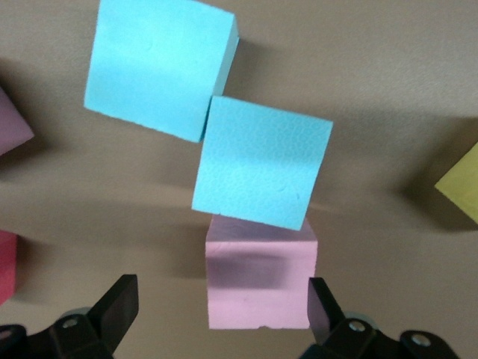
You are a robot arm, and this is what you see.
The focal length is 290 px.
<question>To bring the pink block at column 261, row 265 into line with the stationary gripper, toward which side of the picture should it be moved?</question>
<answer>Left.</answer>
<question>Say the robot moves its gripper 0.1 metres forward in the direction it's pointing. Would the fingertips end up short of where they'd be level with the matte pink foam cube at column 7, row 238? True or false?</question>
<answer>False.</answer>
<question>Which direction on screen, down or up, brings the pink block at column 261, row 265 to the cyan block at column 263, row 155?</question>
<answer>Up.</answer>
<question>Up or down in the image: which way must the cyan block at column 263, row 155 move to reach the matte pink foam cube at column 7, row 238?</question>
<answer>Down.</answer>
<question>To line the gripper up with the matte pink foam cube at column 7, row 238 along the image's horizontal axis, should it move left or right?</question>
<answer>Left.</answer>
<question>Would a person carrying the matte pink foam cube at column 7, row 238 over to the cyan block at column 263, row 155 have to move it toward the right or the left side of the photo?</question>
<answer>Right.</answer>
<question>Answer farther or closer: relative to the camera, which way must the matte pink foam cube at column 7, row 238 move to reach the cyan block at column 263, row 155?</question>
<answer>Closer.</answer>
